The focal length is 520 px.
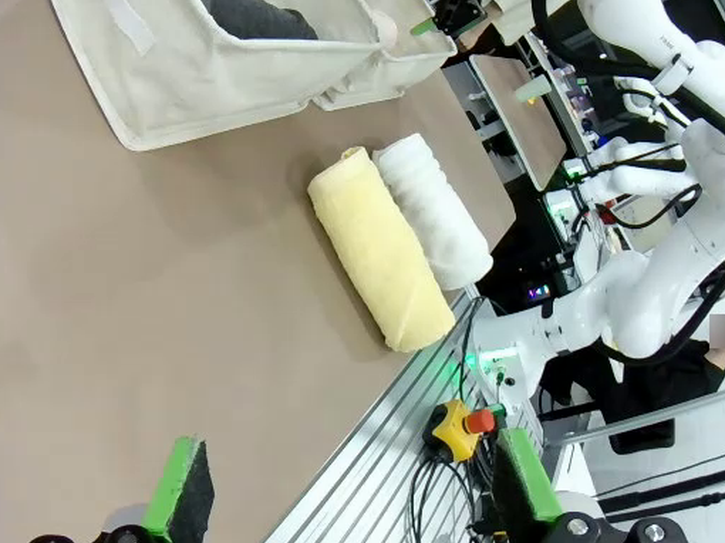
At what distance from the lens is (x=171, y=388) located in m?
0.345

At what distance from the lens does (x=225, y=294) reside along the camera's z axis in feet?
1.364

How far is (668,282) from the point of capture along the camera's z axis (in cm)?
77.8

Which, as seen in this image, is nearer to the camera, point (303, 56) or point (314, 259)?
point (303, 56)

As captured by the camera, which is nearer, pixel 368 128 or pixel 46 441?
pixel 46 441

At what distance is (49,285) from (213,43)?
19.6 cm

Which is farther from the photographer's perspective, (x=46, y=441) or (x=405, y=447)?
(x=405, y=447)

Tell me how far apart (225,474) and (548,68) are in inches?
150.80

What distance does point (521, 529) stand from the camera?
0.361ft

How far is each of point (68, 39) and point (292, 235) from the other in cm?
28.6

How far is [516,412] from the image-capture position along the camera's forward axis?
43.04 inches

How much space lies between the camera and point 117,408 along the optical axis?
0.306m

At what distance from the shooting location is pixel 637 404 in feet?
7.277

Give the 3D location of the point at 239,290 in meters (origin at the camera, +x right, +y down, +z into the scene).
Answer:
(-0.104, 0.016, 0.430)

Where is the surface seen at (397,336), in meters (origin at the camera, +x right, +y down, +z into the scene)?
(0.037, 0.067, 0.535)

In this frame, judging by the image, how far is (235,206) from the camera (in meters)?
0.460

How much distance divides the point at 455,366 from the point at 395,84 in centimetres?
53.1

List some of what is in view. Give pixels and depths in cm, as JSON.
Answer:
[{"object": "yellow towel", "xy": [376, 246], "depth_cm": 52.0}]
